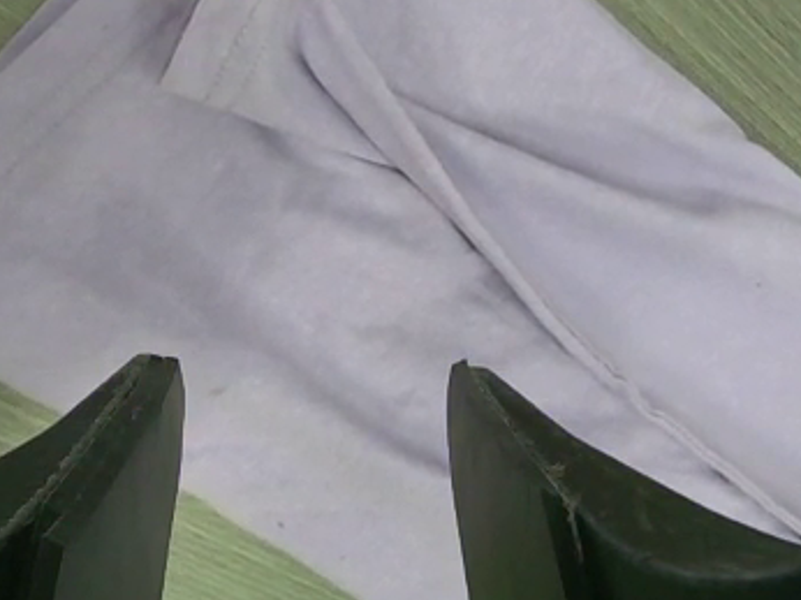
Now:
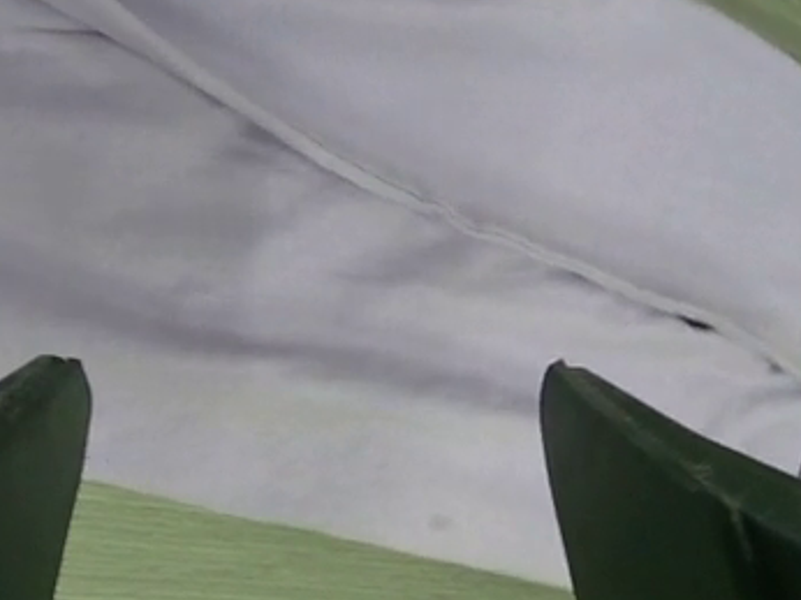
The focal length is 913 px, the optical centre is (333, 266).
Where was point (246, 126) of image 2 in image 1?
[489, 275]
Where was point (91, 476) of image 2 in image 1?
[281, 543]
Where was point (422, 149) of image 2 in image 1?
[621, 332]
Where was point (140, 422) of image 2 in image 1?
[333, 507]
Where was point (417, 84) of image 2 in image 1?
[632, 276]
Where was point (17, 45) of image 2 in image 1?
[335, 164]
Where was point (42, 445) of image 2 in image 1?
on the gripper
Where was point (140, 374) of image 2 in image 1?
[346, 464]
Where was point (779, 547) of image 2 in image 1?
on the gripper
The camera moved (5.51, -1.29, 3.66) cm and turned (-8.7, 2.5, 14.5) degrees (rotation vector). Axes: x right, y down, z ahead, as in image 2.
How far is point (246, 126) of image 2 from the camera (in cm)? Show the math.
Same point in image 1: (489, 275)
Lens distortion: small
With the camera's turn undone = (489, 275) rotated by (8.7, -2.5, -14.5) degrees = (430, 103)
Parallax in x = 430 − 246 = 184 px
Pixels from centre = 430 − 333 = 97 px
Depth = (focal length × move right − pixels from centre × move ahead) ÷ parallax = (913 × 5.51 − 97 × 3.66) ÷ 184 = (5030.63 − 355.02) ÷ 184 = 4675.61 ÷ 184 = 25.4 cm
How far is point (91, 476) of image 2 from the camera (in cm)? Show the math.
Same point in image 1: (281, 543)
Lens distortion: small
With the camera's turn undone = (281, 543) rotated by (8.7, -2.5, -14.5) degrees = (295, 408)
Parallax in x = 295 − 91 = 204 px
Pixels from centre = 295 − 333 = -38 px
Depth = (focal length × move right − pixels from centre × move ahead) ÷ parallax = (913 × 5.51 − (-38) × 3.66) ÷ 204 = (5030.63 − (-139.08)) ÷ 204 = 5169.71 ÷ 204 = 25.3 cm
